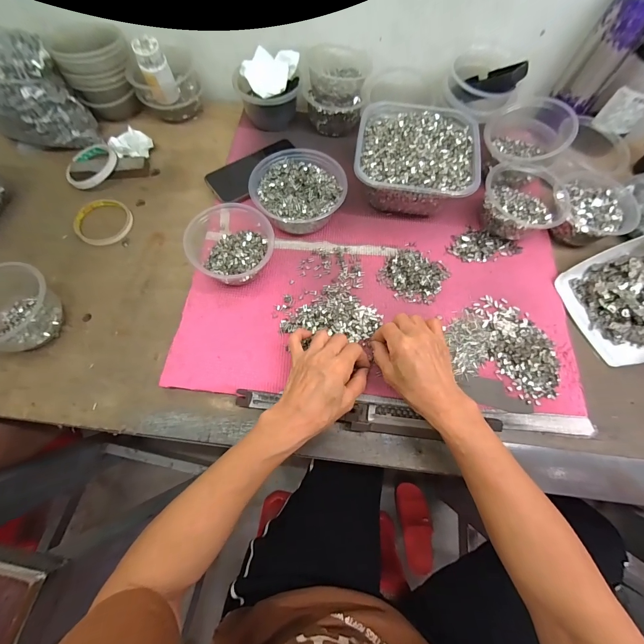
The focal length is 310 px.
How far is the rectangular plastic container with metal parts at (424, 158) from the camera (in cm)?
48.9
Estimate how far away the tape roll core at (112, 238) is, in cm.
49.4
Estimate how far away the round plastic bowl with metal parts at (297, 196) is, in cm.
47.4
